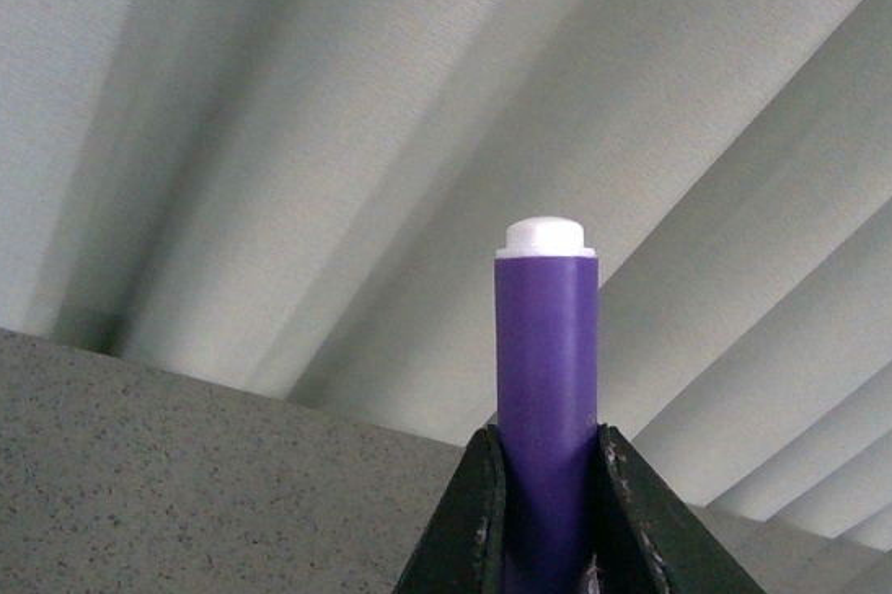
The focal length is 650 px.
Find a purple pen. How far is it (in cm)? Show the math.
Pixel: (547, 273)
Opposite edges: (506, 457), (589, 457)
Span in pixels = 589 - 506 = 83 px
True span ~ 1.2 cm
Depth = focal length * true span / span in pixels = 650 * 1.2 / 83 = 9.4 cm
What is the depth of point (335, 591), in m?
0.318
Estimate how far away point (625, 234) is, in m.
0.377
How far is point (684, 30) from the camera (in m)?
0.325
